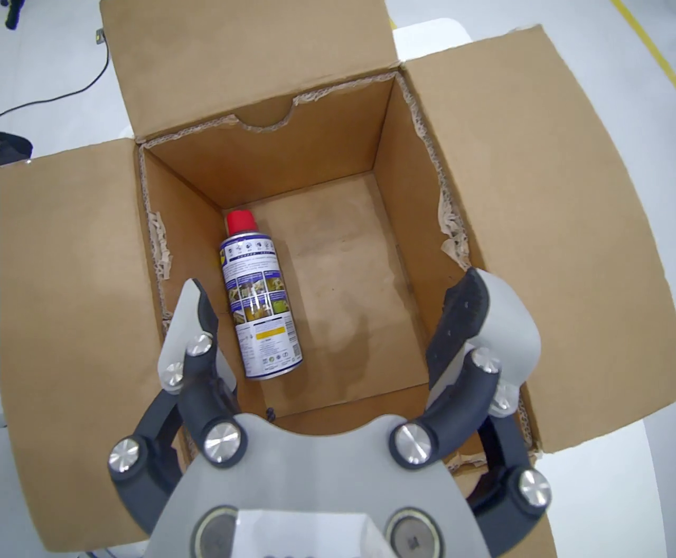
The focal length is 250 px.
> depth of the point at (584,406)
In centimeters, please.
About 14.9 cm
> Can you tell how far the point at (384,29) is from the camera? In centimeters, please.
About 19.1 cm
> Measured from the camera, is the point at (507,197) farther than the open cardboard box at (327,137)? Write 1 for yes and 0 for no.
0
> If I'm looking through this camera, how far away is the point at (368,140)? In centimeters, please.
About 28.1 cm
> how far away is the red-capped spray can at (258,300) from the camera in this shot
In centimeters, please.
About 27.1 cm
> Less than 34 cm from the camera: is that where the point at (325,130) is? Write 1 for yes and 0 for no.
1
